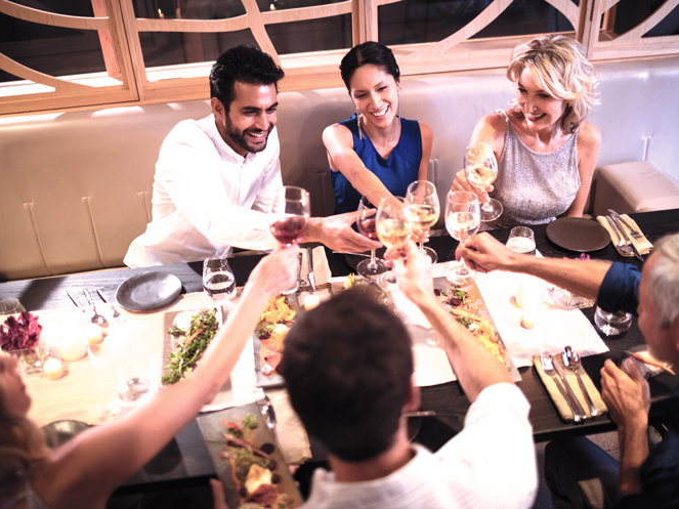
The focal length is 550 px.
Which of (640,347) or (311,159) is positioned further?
(311,159)

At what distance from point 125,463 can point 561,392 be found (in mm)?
1015

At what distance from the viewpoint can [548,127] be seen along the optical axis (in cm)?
241

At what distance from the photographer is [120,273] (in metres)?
1.90

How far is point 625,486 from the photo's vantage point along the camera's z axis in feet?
4.35

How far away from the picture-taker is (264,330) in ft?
5.16

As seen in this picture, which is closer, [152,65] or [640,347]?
[640,347]

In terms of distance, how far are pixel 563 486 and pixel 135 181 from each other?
2.35m

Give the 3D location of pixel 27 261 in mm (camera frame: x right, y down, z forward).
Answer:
(-1689, 39, 2938)

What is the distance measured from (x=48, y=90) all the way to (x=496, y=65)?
242 cm

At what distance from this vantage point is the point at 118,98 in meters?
2.89

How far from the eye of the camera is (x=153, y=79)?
9.59 ft

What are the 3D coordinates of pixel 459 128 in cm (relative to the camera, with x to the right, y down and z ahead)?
(64, -67, 294)

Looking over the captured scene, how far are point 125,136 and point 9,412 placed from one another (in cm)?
201

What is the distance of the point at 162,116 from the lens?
275 cm

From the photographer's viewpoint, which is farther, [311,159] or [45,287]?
[311,159]

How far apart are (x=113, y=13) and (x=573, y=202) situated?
2.39 metres

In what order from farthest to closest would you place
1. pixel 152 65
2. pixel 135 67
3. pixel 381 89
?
pixel 152 65
pixel 135 67
pixel 381 89

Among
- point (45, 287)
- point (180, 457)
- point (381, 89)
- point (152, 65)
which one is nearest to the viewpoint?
point (180, 457)

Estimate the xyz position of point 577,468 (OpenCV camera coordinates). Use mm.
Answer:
(686, 618, 1589)

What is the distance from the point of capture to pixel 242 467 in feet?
3.95

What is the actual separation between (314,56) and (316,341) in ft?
8.43

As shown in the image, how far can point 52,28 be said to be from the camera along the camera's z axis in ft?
21.2
